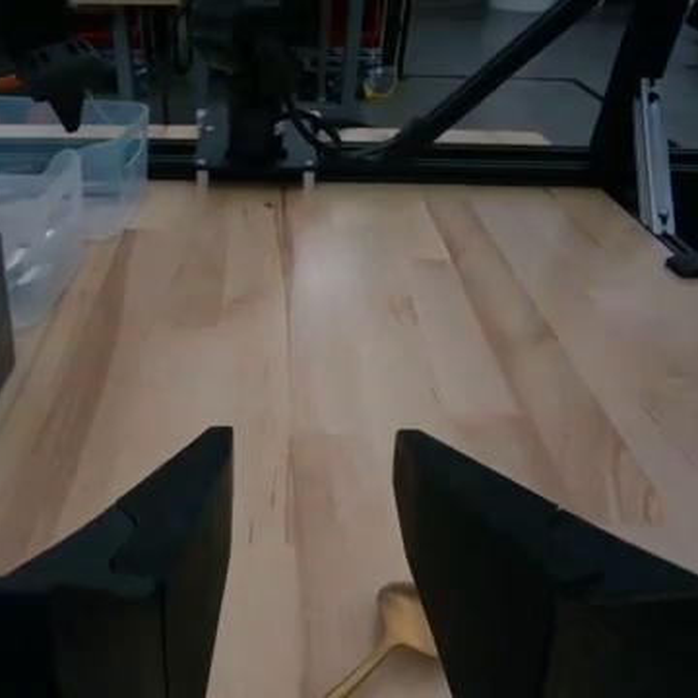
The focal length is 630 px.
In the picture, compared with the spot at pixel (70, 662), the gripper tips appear higher.
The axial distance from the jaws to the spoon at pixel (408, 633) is 9.7 cm.
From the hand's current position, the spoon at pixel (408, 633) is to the right.
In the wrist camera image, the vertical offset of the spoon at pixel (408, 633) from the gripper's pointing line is 13.1 cm down.
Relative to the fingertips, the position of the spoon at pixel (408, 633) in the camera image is lower.
